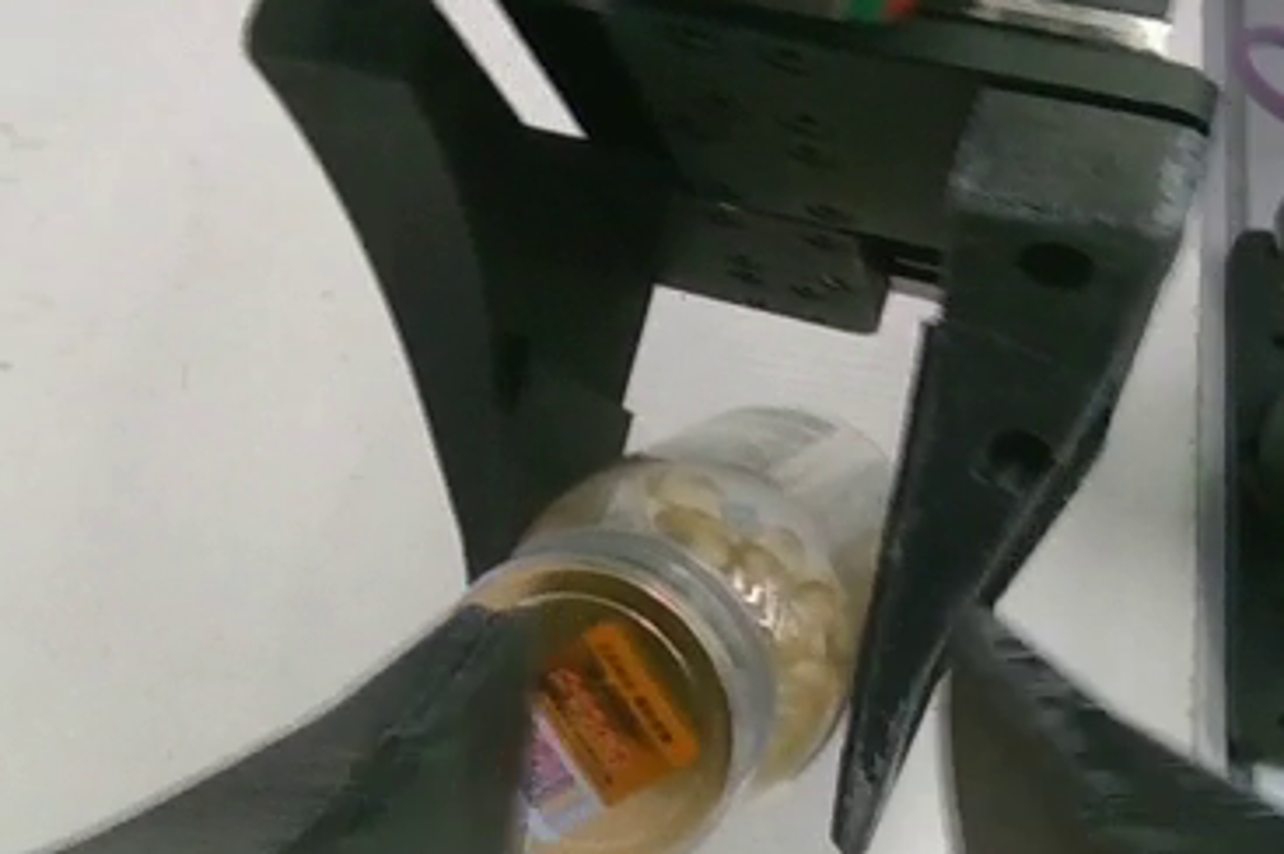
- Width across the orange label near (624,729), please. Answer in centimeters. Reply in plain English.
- The width across the orange label near (624,729) works out to 1.4 cm.
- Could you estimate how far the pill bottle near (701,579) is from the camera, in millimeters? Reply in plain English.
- The pill bottle near (701,579) is at a depth of 161 mm.
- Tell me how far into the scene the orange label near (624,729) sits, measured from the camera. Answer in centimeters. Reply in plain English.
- The distance between the lens and the orange label near (624,729) is 15.5 cm.
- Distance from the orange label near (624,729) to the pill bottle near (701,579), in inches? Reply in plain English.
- The estimated distance from the orange label near (624,729) to the pill bottle near (701,579) is 0.8 in.
